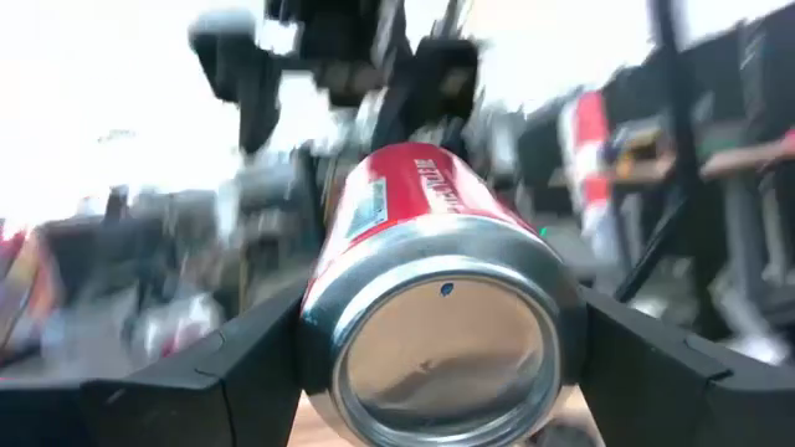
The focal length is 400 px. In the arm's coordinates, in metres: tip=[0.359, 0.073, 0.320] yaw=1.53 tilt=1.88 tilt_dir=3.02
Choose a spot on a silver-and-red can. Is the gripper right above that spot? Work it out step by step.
Silver-and-red can: pixel (442, 329)
Where the gripper would land: (438, 297)
Offset right in the image ≈ -0.002 m
Offset up in the image ≈ -0.029 m
Image right, in the arm's axes = (cos(yaw), sin(yaw)) = (cos(1.53), sin(1.53)) = (0.041, 0.999)
Image up, in the arm's axes = (-sin(yaw), cos(yaw)) = (-0.999, 0.041)
Move = offset right · image right + offset up · image up = -0.002 · (0.041, 0.999) + (-0.029) · (-0.999, 0.041) = (0.029, -0.003) m
Goal = tip + move = (0.359, 0.073) + (0.029, -0.003) = (0.388, 0.070) m
Length of the move = √(0.029² + (-0.003)²) = 0.029 m
Lined up (within 0.02 m)? 0.029 ≥ 0.02, so no
